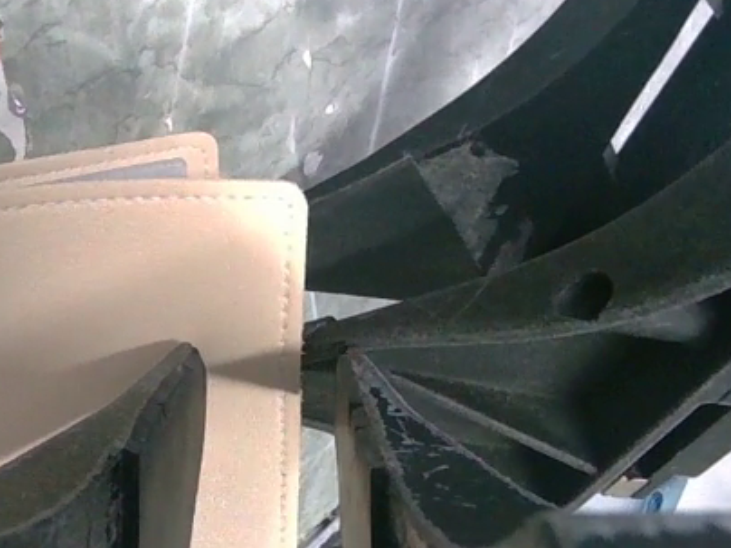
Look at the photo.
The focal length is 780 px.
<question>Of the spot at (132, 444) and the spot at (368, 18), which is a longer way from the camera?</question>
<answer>spot at (368, 18)</answer>
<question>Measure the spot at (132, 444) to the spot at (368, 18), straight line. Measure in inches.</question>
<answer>6.1</answer>
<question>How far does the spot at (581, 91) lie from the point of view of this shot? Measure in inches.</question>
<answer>6.4</answer>
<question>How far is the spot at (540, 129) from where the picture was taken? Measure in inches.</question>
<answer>6.6</answer>
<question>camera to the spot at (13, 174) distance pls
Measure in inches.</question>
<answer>5.0</answer>
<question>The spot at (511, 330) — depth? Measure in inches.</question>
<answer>5.3</answer>
